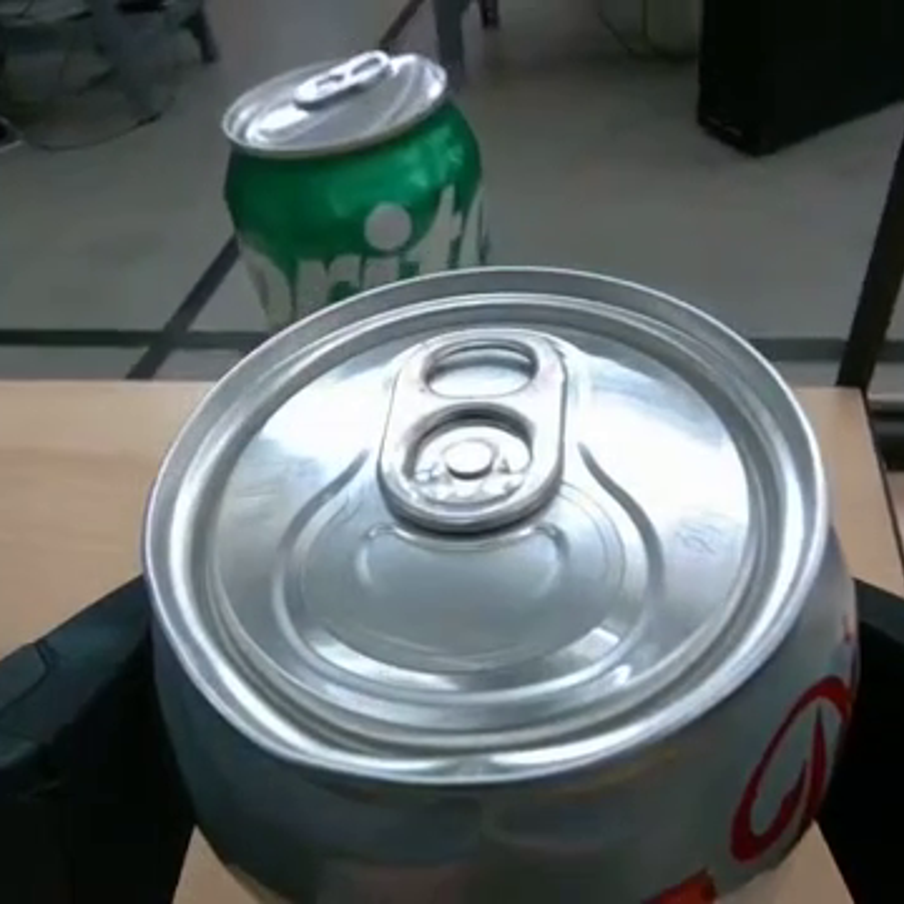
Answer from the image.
(1) Pulled directly away from the camera, would the green can at [352, 164] lead the way ahead of the silver can at [498, 573]?
Solution: yes
(2) If motion from the green can at [352, 164]'s position to the silver can at [498, 573]'s position continued one more equal step, would it end up to the right or left of the silver can at [498, 573]?
Solution: right
(3) With focus locked on the silver can at [498, 573], does the green can at [352, 164] sit in front of the focus or behind the focus?
Solution: behind the focus
(4) Using the usual image convention with the origin at the top-left corner, which has a greater row index: the green can at [352, 164] or the silver can at [498, 573]?
Solution: the silver can
(5) If the screen darkens row by row starting at the bottom, which of the green can at [352, 164] or the silver can at [498, 573] goes dark first?
Solution: the silver can
